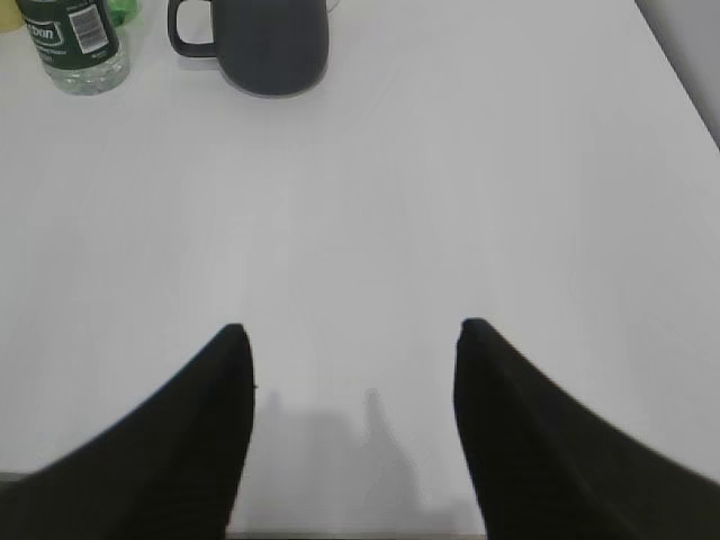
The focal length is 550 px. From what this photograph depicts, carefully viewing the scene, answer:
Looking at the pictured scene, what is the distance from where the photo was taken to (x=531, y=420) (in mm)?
80

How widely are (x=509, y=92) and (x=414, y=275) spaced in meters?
0.20

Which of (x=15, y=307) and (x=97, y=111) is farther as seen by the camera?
(x=97, y=111)

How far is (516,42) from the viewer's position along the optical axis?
19.02 inches

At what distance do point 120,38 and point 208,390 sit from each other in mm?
454

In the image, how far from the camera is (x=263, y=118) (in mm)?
409

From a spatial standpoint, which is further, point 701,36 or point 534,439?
point 701,36

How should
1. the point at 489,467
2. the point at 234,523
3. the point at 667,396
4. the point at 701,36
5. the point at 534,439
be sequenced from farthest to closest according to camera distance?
1. the point at 701,36
2. the point at 667,396
3. the point at 234,523
4. the point at 489,467
5. the point at 534,439

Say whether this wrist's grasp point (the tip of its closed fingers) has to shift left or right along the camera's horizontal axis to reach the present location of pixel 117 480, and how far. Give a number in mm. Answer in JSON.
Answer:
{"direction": "left", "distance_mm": 28}

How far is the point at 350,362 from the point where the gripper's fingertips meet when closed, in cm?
18.3

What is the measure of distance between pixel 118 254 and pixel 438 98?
259 millimetres

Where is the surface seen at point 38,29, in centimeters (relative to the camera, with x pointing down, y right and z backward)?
(-14.0, -20.6, -35.3)

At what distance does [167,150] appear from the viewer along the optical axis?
1.263ft

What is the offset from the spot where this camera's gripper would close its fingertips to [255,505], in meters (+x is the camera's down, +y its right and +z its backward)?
(0.093, -0.048, -0.136)

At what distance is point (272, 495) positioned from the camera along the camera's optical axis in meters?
0.26

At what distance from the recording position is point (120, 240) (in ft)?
1.11

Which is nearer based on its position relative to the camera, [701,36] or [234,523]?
[234,523]

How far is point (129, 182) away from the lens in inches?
14.37

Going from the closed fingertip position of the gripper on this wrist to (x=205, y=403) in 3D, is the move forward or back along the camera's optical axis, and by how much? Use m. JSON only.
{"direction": "back", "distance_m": 0.034}

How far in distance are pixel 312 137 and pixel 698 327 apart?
0.28 metres

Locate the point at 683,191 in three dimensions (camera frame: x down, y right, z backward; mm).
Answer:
(-41, 225, -391)

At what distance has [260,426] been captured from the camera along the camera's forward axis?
0.913 feet

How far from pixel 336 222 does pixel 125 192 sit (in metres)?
0.14

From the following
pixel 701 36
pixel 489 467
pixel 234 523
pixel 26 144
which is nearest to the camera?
pixel 489 467

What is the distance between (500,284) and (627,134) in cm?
18.1

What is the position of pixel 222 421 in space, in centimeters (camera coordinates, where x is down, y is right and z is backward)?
(3.0, -2.4, -9.6)

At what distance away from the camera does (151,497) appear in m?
0.06
